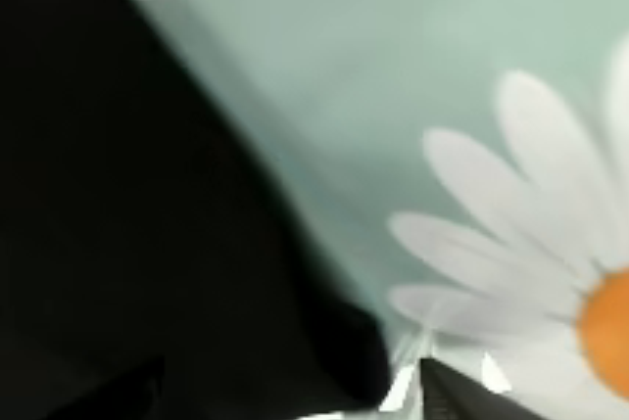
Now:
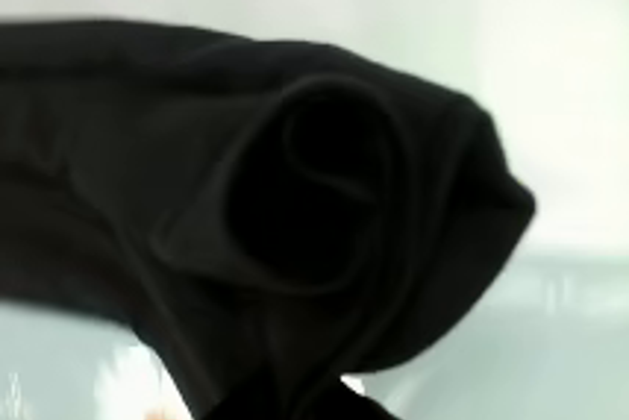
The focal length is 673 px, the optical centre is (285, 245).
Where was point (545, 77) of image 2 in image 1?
out of view
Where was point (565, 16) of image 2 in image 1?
out of view
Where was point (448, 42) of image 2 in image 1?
out of view
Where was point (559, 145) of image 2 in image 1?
out of view
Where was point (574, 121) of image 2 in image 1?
out of view
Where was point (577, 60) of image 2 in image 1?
out of view
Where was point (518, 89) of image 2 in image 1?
out of view
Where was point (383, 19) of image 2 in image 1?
out of view
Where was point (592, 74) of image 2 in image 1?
out of view
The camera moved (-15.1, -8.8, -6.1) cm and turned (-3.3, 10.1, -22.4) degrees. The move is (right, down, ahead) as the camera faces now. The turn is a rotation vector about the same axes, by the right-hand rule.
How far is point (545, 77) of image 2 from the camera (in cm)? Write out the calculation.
Same point in image 1: out of view, so can't triangulate
Estimated depth ≈ 21.3 cm
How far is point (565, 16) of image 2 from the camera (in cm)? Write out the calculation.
Same point in image 1: out of view, so can't triangulate
Estimated depth ≈ 20.2 cm
